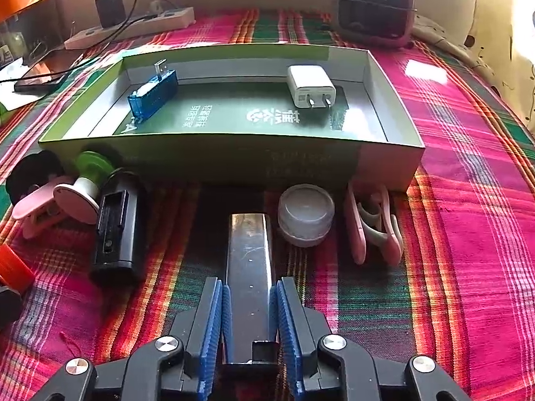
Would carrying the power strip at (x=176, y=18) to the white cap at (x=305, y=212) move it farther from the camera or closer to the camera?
closer

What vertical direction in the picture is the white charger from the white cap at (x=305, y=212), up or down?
up

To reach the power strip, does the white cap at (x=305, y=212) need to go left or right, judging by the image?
left

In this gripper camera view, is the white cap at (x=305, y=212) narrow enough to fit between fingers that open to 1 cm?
no

